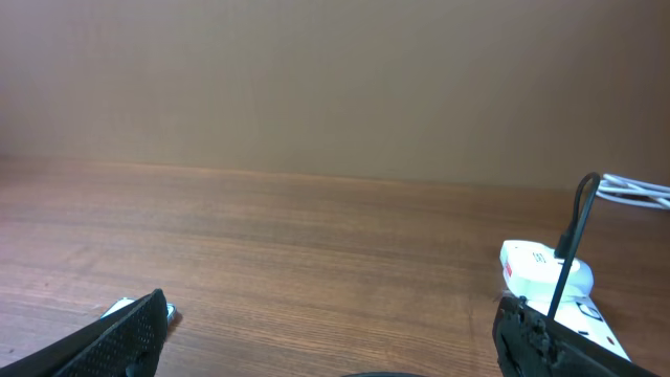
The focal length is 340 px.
Prompt: Give me the range from the camera to the white adapter at 531,265.
(1) 46.8 cm (2) 102.3 cm (3) 69.2 cm (4) 31.6 cm
Response: 4

Prompt: Would the gripper have to move left or right to meet the white adapter at 531,265?
(1) left (2) right
Response: 2

